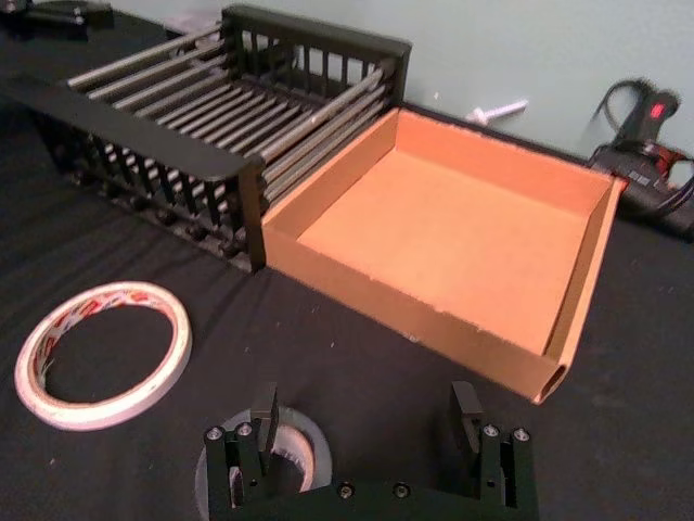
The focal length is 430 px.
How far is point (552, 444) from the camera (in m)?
0.222
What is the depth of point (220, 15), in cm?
55.3
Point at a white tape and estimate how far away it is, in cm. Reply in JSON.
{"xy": [63, 415], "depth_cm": 21.2}
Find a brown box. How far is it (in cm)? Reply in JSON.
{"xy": [461, 238], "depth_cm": 33.3}
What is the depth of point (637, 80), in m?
0.375
